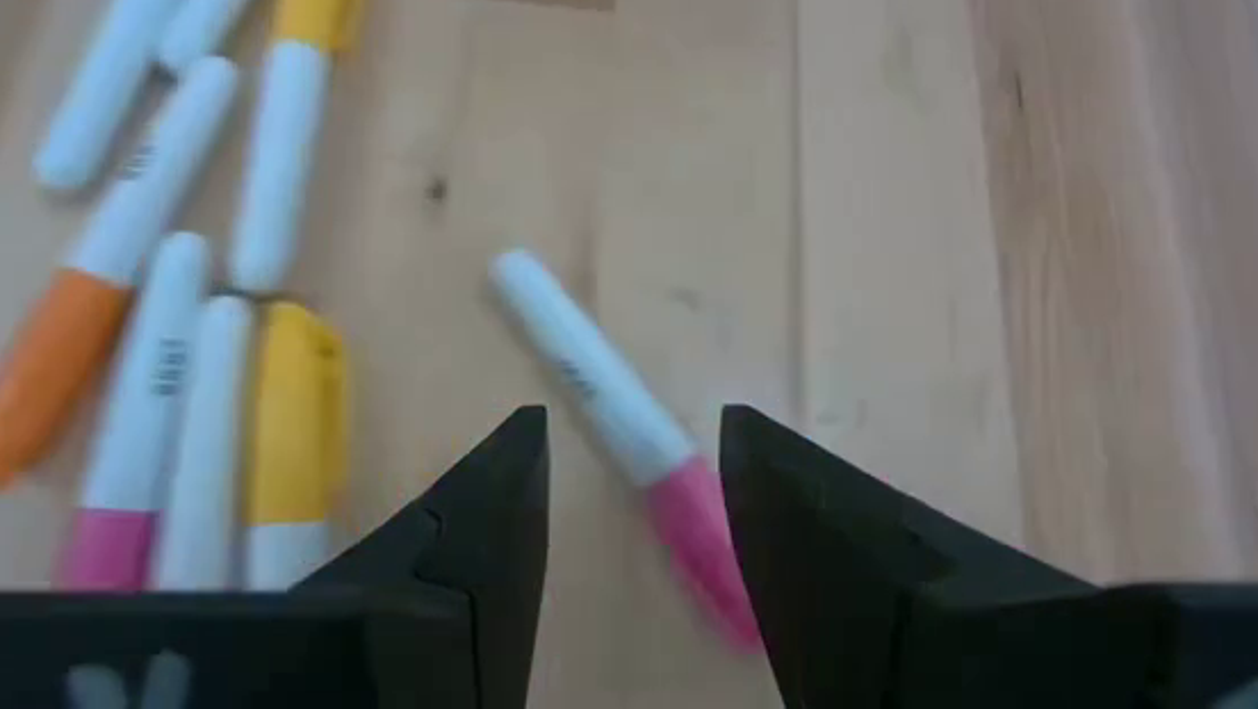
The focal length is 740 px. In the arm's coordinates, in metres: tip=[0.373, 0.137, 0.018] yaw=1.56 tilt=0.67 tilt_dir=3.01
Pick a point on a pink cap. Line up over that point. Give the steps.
Pink cap: pixel (684, 495)
Spot straight below the gripper: (609, 448)
Offset right in the picture ≈ 0.013 m
Offset up in the picture ≈ -0.009 m
Picture right, in the arm's axes = (cos(yaw), sin(yaw)) = (cos(1.56), sin(1.56)) = (0.011, 1.000)
Picture up, in the arm's axes = (-sin(yaw), cos(yaw)) = (-1.000, 0.011)
Move = offset right × picture right + offset up × picture up = 0.013 × (0.011, 1.000) + (-0.009) × (-1.000, 0.011) = (0.009, 0.013) m
New position = tip + move = (0.373, 0.137) + (0.009, 0.013) = (0.382, 0.150) m
Distance to move = √(0.009² + 0.013²) = 0.016 m
Lined up already (within 0.02 m)? 0.016 < 0.02, so yes
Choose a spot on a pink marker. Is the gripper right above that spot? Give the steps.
Pink marker: pixel (639, 432)
Spot straight below the gripper: (609, 448)
Offset right in the picture ≈ 0.005 m
Offset up in the picture ≈ 0.002 m
Picture right, in the arm's axes = (cos(yaw), sin(yaw)) = (cos(1.56), sin(1.56)) = (0.011, 1.000)
Picture up, in the arm's axes = (-sin(yaw), cos(yaw)) = (-1.000, 0.011)
Move = offset right × picture right + offset up × picture up = 0.005 × (0.011, 1.000) + 0.002 × (-1.000, 0.011) = (-0.002, 0.005) m
New position = tip + move = (0.373, 0.137) + (-0.002, 0.005) = (0.371, 0.142) m
Distance to move = √((-0.002)² + 0.005²) = 0.005 m
Lined up (within 0.02 m)? 0.005 < 0.02, so yes
